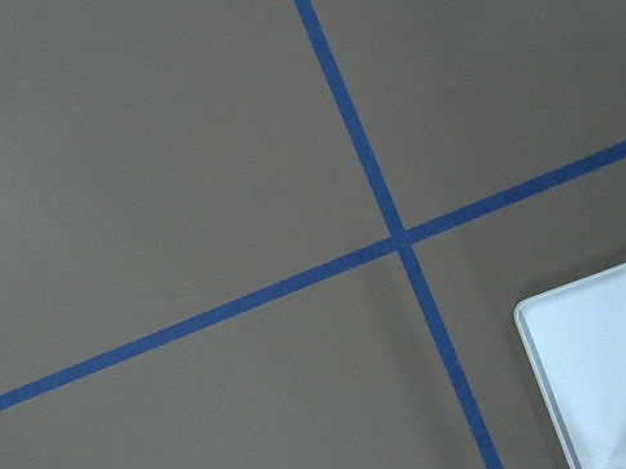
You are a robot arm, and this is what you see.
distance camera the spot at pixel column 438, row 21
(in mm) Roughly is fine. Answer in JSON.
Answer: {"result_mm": 409}
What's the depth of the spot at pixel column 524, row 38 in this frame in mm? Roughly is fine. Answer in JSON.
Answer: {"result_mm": 407}
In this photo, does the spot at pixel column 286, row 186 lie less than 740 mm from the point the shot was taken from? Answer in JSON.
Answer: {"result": true}
